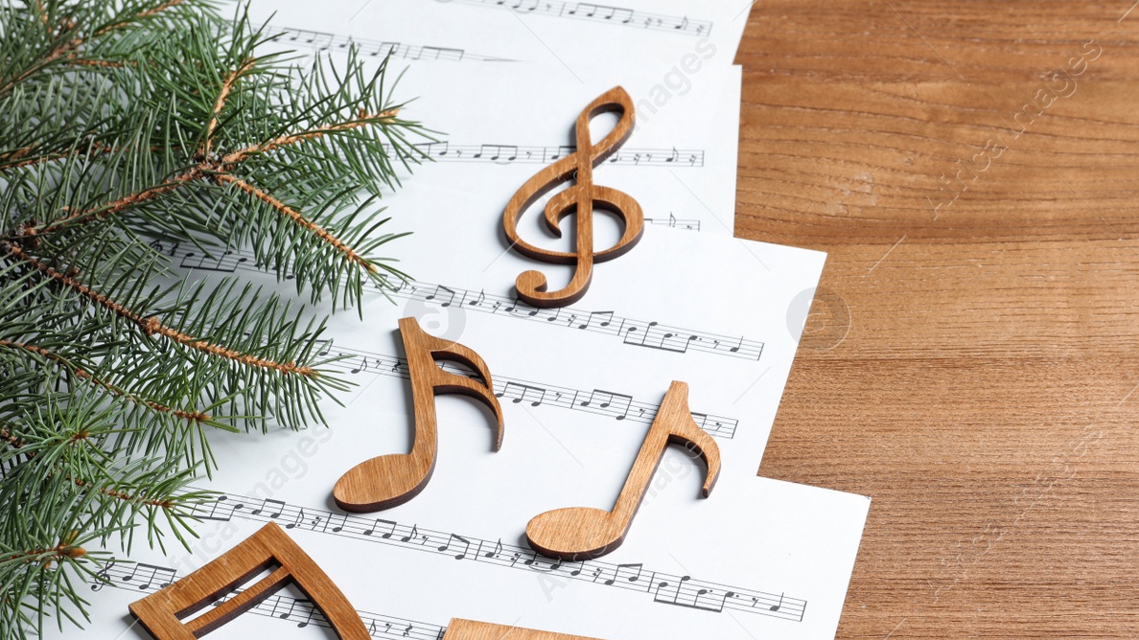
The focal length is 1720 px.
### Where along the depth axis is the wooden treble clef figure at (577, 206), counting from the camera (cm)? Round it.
51

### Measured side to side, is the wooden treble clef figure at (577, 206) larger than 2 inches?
No.

